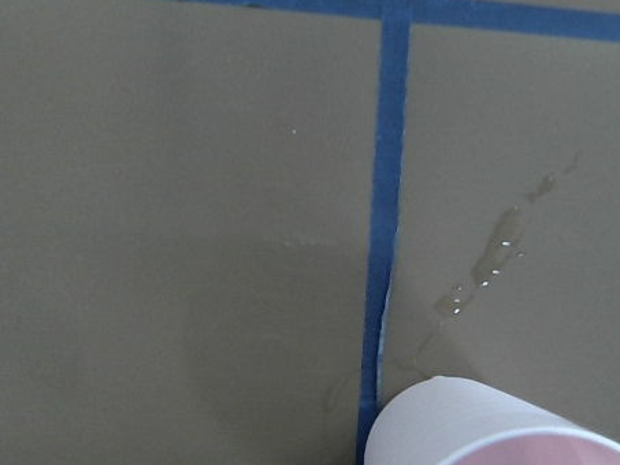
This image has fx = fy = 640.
Camera-to-spot at pixel (104, 226) range, in centimeters? Answer in a sentence. -> Judging by eye, the spot at pixel (104, 226) is 21.3 centimeters from the camera.
I need the actual distance from the spot at pixel (457, 309) to the spot at pixel (95, 248), not the on-screen one. (Unit: centimeters) Answer in a sentence. -> The segment joining the spot at pixel (457, 309) and the spot at pixel (95, 248) has a length of 12.4 centimeters.
Give me the range from the camera to the spot at pixel (407, 36). (Unit: centimeters) Answer in a sentence. -> From where the picture was taken, the spot at pixel (407, 36) is about 21.6 centimeters away.
How far does the camera sit from the spot at pixel (95, 248), in centimeters? Answer in a sentence. -> The camera sees the spot at pixel (95, 248) at a depth of 21.3 centimeters.
